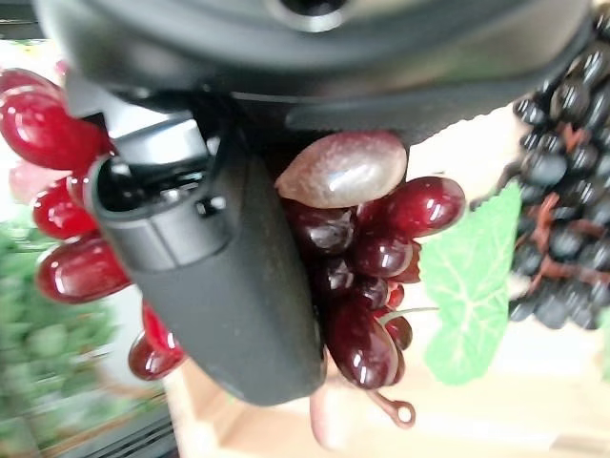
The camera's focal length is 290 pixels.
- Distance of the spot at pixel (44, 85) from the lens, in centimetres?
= 9.1
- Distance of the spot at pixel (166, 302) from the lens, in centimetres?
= 5.9
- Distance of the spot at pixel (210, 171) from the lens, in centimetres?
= 5.0
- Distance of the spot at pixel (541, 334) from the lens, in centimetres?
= 23.2
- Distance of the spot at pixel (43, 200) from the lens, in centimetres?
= 9.1
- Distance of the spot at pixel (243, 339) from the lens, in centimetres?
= 6.7
